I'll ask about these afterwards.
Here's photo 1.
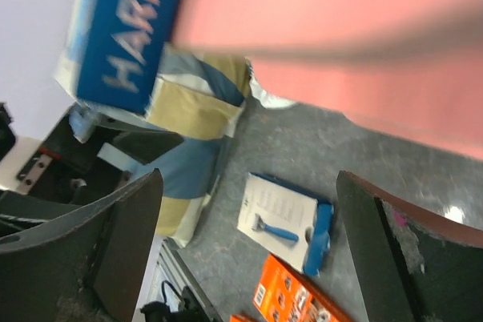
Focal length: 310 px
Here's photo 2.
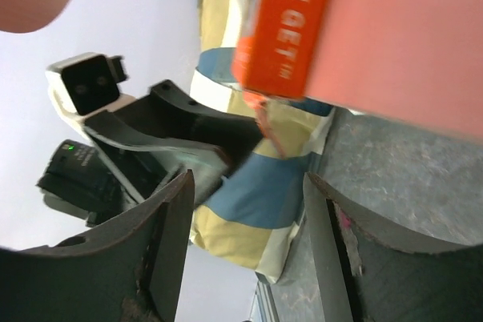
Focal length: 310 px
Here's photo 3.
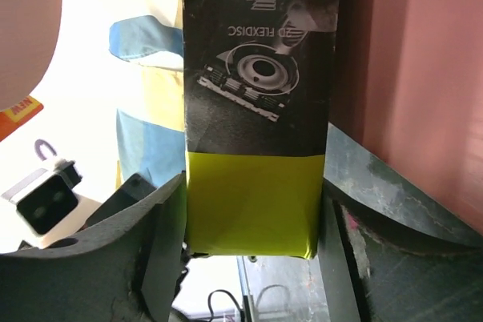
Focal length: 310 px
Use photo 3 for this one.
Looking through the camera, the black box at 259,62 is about 0.106 m away.
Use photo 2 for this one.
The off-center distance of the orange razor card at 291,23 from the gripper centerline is 0.016 m right.
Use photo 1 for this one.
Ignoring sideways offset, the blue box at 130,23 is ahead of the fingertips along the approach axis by 0.033 m.
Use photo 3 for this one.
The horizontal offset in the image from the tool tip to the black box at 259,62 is 0.004 m right.
